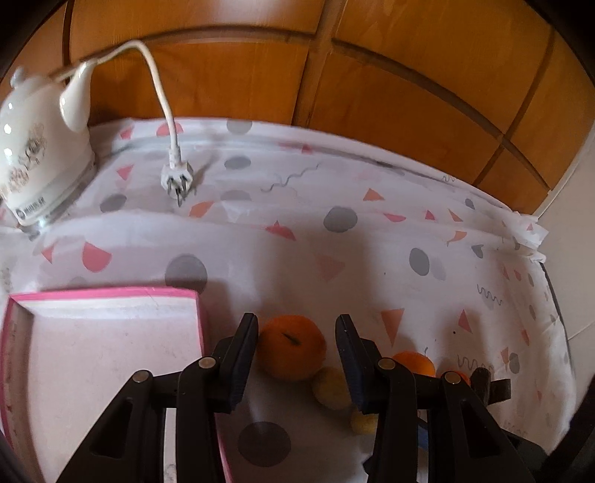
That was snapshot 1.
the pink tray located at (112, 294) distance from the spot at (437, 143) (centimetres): 44.6
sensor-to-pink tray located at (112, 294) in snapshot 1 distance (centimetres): 10.2
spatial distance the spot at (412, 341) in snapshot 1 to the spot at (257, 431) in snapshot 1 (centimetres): 13.7
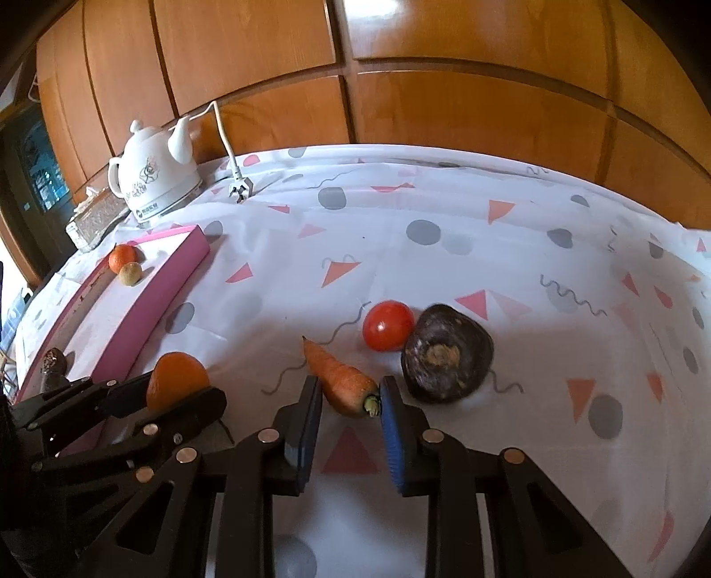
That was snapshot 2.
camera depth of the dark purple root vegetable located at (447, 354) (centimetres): 12.2
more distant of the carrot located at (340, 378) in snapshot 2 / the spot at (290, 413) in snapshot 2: carrot located at (340, 378) in snapshot 2
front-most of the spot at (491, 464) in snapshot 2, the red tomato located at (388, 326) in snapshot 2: spot at (491, 464) in snapshot 2
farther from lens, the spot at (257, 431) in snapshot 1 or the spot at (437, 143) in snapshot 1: spot at (437, 143) in snapshot 1
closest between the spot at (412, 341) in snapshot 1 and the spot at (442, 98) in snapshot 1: spot at (412, 341) in snapshot 1
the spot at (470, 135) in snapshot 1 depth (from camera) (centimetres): 26.4
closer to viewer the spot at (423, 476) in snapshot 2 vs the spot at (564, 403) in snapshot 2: spot at (423, 476) in snapshot 2
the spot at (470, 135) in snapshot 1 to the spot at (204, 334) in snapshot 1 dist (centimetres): 46.1
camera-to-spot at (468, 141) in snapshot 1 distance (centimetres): 27.5
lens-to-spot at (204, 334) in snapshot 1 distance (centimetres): 11.4
